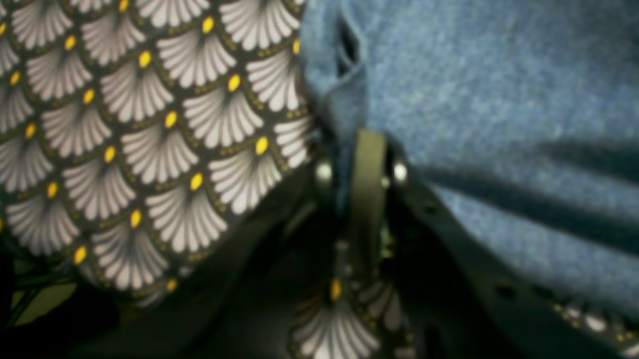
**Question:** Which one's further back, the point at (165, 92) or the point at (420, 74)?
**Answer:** That would be the point at (165, 92).

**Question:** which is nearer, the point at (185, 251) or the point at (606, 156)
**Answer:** The point at (606, 156), I think.

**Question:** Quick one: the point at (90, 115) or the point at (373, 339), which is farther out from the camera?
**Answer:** I think the point at (90, 115).

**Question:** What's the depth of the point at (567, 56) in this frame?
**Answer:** About 10.4 centimeters.

